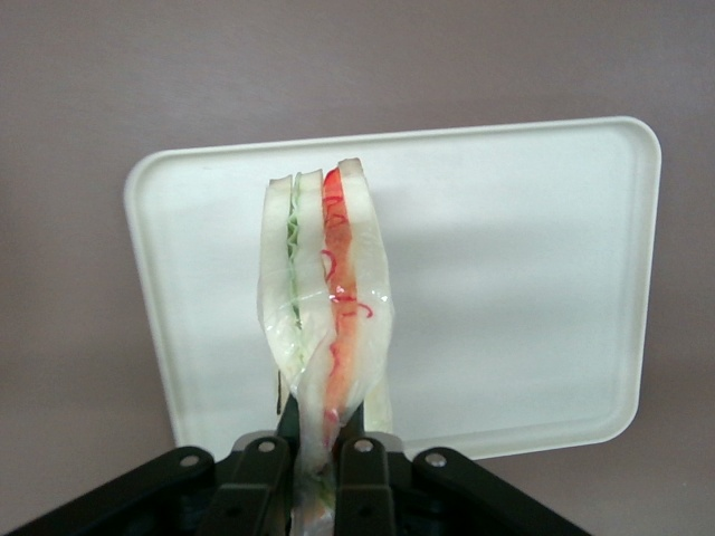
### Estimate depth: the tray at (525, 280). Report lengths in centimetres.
33.8

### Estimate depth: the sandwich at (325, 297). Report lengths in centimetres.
14.5

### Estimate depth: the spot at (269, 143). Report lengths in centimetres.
29.7

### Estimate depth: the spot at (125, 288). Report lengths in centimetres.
31.5

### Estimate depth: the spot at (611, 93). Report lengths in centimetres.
31.1

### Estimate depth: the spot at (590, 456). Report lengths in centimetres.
38.5

